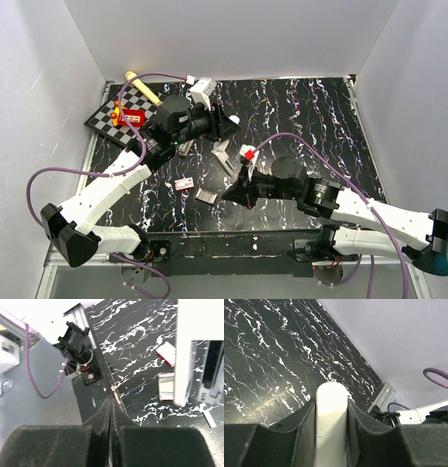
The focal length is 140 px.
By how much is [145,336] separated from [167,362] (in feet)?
0.393

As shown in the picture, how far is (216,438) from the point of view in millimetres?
280

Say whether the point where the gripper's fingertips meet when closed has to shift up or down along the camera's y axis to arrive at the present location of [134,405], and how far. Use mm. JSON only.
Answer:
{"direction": "down", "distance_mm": 37}

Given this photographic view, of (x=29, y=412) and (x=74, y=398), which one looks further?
(x=29, y=412)

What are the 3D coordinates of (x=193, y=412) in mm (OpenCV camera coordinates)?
(186, 64, 311)

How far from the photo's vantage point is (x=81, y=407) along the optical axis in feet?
1.409

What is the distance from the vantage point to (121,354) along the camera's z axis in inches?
17.39

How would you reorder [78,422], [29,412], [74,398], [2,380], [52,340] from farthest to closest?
[2,380]
[29,412]
[74,398]
[78,422]
[52,340]

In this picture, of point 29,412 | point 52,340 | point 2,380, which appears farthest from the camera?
point 2,380

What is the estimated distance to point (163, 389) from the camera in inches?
13.69

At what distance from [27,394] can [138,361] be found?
1.509 ft

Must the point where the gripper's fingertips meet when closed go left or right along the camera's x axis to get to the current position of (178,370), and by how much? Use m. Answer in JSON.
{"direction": "right", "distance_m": 0.046}

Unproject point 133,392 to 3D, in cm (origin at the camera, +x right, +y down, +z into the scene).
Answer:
(5.8, 2.4, 38.2)

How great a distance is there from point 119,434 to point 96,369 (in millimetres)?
420

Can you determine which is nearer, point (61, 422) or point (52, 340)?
point (52, 340)

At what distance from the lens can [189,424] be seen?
1.005ft

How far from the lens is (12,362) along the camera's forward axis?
626 millimetres

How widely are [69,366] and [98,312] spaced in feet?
0.840

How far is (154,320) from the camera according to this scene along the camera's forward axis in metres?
0.439

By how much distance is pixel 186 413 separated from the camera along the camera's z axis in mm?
316

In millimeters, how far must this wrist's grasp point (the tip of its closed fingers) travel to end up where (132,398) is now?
236

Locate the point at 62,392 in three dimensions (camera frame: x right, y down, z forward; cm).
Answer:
(-17.4, 3.0, 48.0)

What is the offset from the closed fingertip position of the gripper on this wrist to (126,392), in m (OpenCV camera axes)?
(0.041, 0.004, 0.241)

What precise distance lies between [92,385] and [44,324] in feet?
0.702

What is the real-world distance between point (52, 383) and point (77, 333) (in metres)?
0.244

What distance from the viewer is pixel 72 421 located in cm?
42.5

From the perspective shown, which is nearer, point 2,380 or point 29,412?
point 29,412
